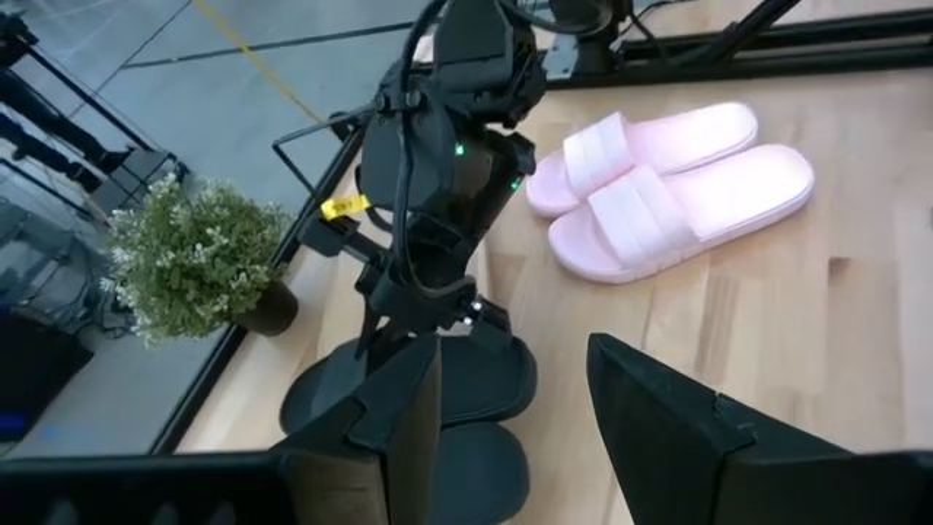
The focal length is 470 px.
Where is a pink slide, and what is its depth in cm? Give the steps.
Pixel: (652, 219)
Endpoints: (558, 257), (799, 154)
Apparent size = √((799 − 558)² + (257 − 154)²) = 262 px
Actual size ≈ 25.1 cm
Depth = focal length × actual size / apparent size = 470 × 25.1 / 262 = 45.0 cm
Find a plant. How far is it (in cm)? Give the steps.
Pixel: (193, 245)
Endpoints: (185, 336), (202, 189)
Apparent size = √((202 − 185)² + (336 − 189)²) = 148 px
Actual size ≈ 15.2 cm
Depth = focal length × actual size / apparent size = 470 × 15.2 / 148 = 48.3 cm
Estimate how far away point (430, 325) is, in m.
0.328
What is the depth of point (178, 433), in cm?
56.1
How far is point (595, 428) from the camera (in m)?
0.411
